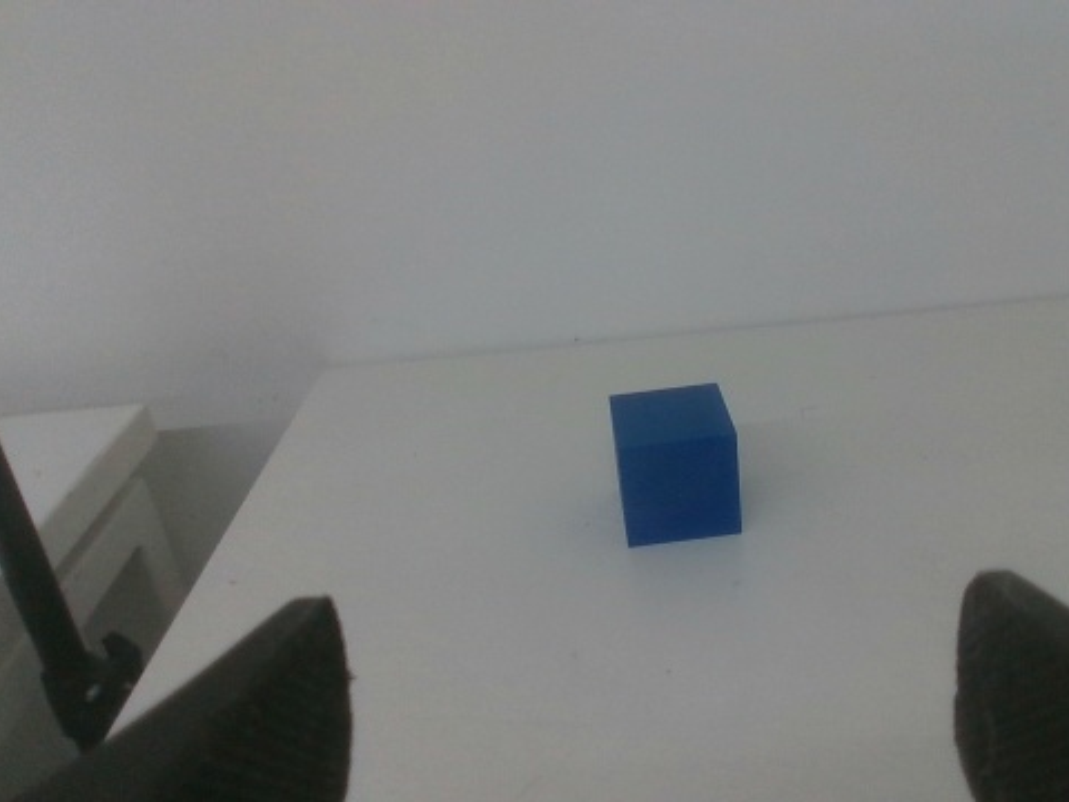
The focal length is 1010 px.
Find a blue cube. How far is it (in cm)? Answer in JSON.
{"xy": [675, 433], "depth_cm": 41.6}
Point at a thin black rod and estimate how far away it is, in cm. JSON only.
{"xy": [32, 591], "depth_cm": 42.6}
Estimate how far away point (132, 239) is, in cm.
60.6
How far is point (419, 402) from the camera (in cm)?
59.7
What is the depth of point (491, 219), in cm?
60.6
